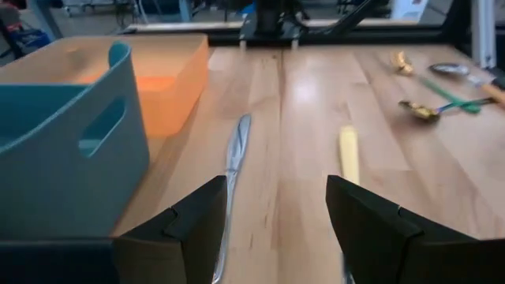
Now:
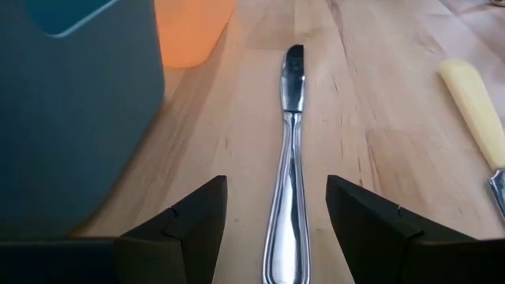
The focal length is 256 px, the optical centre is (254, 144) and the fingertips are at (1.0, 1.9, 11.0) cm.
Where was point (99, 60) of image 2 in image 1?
[110, 156]
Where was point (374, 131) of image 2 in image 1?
[284, 181]
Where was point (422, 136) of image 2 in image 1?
[314, 184]
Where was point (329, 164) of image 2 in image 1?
[249, 206]
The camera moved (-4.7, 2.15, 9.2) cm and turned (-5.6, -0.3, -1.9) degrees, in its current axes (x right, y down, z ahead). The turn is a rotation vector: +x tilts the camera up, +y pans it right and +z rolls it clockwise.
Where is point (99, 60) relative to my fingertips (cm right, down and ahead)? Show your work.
Same point in image 1: (110, 156)
Lens distortion: small
Corrected for the turn = (110, 156) rotated by (5.6, 0.3, 1.9) degrees = (112, 126)
Disparity in y = 126 - 60 = 66 px
Pixels from centre = 126 - 144 = -18 px
Depth = (focal length * move down - pixels from centre * move ahead) / disparity = (256 * 2.15 - (-18) * 9.2) / 66 = (550.4 - (-165.6)) / 66 = 716 / 66 = 10.8 cm
Right of the camera = (x - centre x) * depth / focal length = (99 - 254) * 10.8 / 256 = -6.5 cm
Down from the camera = (y - centre y) * depth / focal length = (60 - 144) * 10.8 / 256 = -3.5 cm
Offset = (right, down, depth) - fingertips = (-6.5, -3.5, 10.8) - (1.0, 1.9, 11.0) = (-7.5, -5.4, -0.2) cm
Between the fingers? no
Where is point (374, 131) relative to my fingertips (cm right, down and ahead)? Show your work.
Same point in image 1: (284, 181)
Lens distortion: small
Corrected for the turn = (284, 181) rotated by (5.6, 0.3, 1.9) degrees = (284, 157)
Disparity in x = 284 - 374 = -90 px
Pixels from centre = 284 - 254 = 30 px
Depth = (focal length * move right - pixels from centre * move ahead) / disparity = (256 * (-4.7) - 30 * 9.2) / (-90) = (-1203.2 - 276) / (-90) = -1479.2 / (-90) = 16.4 cm
Right of the camera = (x - centre x) * depth / focal length = (374 - 254) * 16.4 / 256 = 7.7 cm
Down from the camera = (y - centre y) * depth / focal length = (131 - 144) * 16.4 / 256 = -0.8 cm
Offset = (right, down, depth) - fingertips = (7.7, -0.8, 16.4) - (1.0, 1.9, 11.0) = (6.7, -2.7, 5.4) cm
Between the fingers? no
